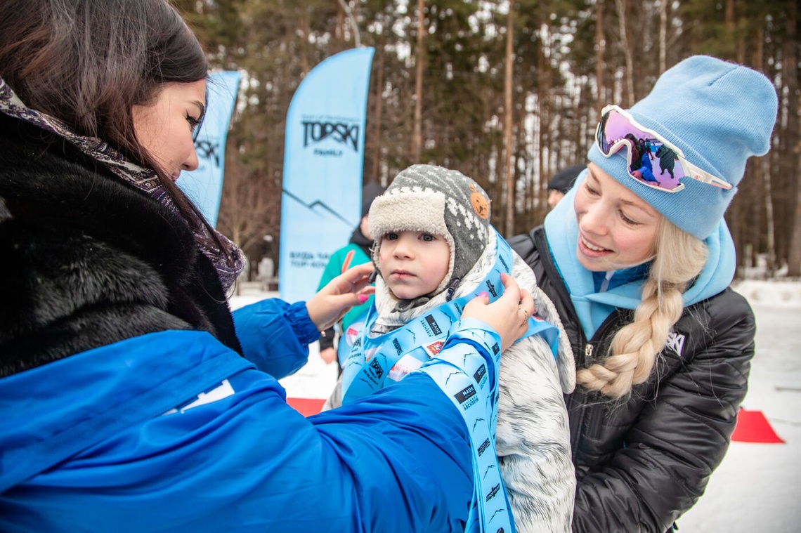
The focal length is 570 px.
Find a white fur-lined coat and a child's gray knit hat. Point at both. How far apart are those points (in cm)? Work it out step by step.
White fur-lined coat: at (521, 404), depth ≈ 86.9 cm
Child's gray knit hat: at (435, 214), depth ≈ 100.3 cm
Offset in the image plane ≈ 32.6 cm
Depth offset = 100.3 − 86.9 = 13.4 cm
Total distance = √(offset in the image plane² + depth offset²) = √(32.6² + 13.4²) = 35.2 cm
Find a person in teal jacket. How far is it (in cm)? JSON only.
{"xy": [343, 263], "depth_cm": 242.8}
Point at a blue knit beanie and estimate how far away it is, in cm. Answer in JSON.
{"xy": [702, 133], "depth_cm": 89.9}
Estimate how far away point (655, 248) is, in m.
0.974
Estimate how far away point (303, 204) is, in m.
4.294
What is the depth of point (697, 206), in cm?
91.7
